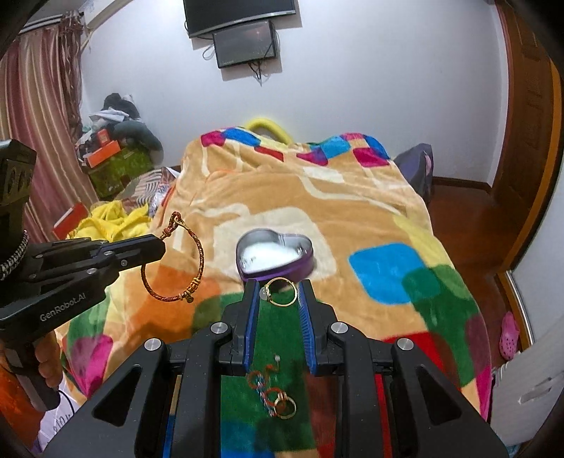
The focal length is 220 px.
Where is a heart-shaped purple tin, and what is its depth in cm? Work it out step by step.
Pixel: (265, 253)
Edge pixels: (235, 255), (313, 255)
Span in the image = 313 - 235 = 78 px
Real span ≈ 9.6 cm
Depth = focal length * real span / span in the image = 220 * 9.6 / 78 = 27.1 cm
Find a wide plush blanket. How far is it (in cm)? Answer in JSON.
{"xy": [388, 279], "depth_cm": 23.5}
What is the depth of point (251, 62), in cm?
110.2
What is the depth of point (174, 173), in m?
1.02
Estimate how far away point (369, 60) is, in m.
0.97
